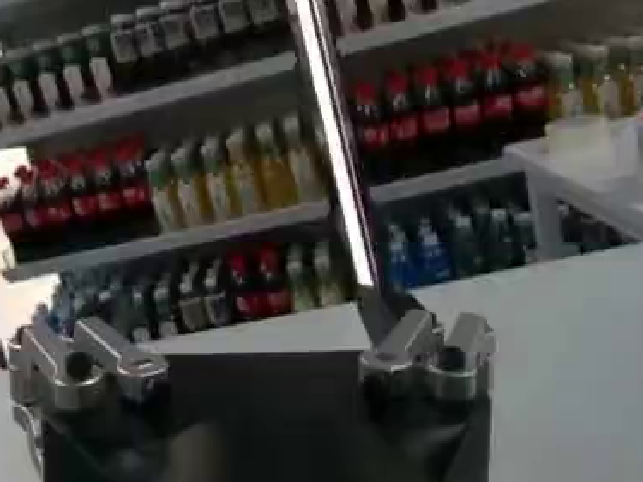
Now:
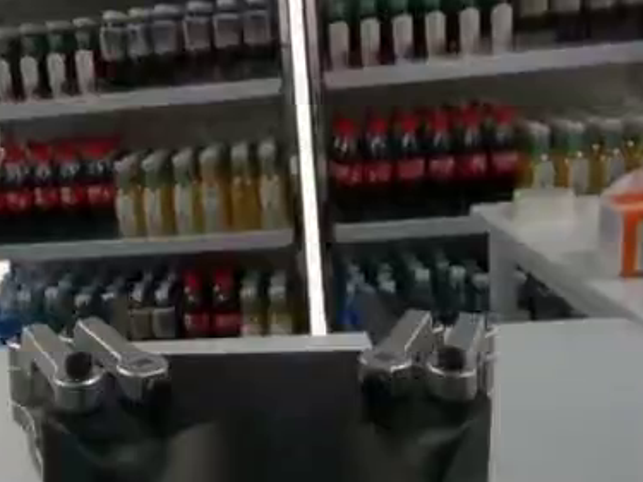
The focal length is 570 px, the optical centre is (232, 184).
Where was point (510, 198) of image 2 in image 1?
[541, 133]
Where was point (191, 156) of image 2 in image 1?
[218, 144]
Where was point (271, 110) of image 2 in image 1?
[290, 85]
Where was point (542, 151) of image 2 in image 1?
[568, 80]
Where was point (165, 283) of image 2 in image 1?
[212, 270]
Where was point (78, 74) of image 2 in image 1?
[95, 82]
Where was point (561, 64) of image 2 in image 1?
out of view
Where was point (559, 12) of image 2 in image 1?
out of view
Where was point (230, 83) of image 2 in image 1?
[245, 65]
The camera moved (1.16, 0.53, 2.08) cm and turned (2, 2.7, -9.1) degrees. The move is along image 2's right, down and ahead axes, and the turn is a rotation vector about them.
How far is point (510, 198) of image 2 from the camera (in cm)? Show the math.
Match in image 1: (541, 133)
Lens distortion: small
Corrected for the turn = (541, 133) rotated by (-2, -2.7, 9.1) degrees = (509, 200)
Shift in y = 200 − 198 = 2 px, too small to triangulate
Depth by eye ≈ 130.7 cm
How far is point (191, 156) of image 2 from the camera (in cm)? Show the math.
Match in image 1: (218, 144)
Lens distortion: small
Corrected for the turn = (218, 144) rotated by (-2, -2.7, 9.1) degrees = (196, 160)
Shift in x = 196 − 191 = 5 px, too small to triangulate
Depth by eye ≈ 141.9 cm
